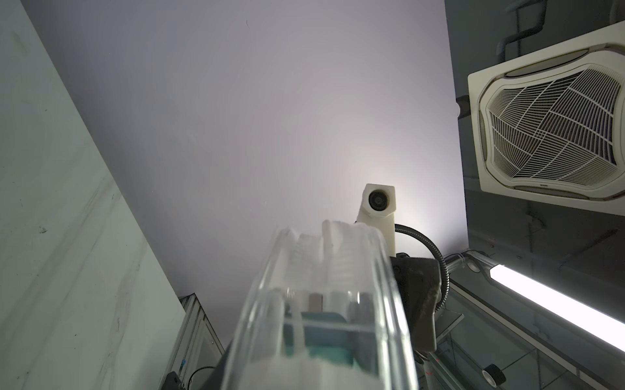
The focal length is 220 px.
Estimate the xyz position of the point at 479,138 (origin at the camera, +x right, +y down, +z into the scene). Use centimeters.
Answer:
(146.3, -42.5, 186.3)

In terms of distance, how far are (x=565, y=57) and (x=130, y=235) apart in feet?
6.981

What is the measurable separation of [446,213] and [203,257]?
81.6 cm

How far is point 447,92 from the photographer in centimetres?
69.0

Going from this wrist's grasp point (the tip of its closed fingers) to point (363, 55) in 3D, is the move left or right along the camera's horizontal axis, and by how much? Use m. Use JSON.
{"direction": "right", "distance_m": 0.153}

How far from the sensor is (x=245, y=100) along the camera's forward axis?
21.98 inches

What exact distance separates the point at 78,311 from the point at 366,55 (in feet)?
2.489

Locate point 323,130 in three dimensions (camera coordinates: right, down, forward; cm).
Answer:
(4.6, -16.4, 62.2)

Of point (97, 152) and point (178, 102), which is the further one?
point (178, 102)

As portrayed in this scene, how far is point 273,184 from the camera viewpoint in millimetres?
619

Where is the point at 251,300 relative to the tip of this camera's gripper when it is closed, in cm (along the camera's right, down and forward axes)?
(-1.7, -2.0, -2.9)

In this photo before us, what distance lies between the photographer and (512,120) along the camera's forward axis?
1.571m

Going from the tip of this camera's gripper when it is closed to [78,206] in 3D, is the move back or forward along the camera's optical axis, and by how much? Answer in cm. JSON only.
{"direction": "forward", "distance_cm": 25.9}

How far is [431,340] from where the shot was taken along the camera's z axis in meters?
0.074

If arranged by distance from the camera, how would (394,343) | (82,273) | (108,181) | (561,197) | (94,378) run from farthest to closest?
(561,197) → (108,181) → (82,273) → (94,378) → (394,343)

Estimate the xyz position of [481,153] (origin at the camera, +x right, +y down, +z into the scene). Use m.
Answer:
(1.500, -0.314, 1.893)

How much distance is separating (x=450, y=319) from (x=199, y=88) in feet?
2.960

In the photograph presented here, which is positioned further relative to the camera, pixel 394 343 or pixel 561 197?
pixel 561 197

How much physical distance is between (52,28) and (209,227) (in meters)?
0.495

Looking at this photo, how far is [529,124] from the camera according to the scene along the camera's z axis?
1.491 m

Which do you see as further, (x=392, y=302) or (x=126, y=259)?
(x=126, y=259)

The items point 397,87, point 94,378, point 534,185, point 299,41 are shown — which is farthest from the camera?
point 534,185

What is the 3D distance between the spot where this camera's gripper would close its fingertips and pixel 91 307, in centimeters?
39.7

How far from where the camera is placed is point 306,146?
619mm

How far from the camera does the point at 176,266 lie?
1.966 feet

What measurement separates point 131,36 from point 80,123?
0.678 ft

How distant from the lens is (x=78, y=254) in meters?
0.326
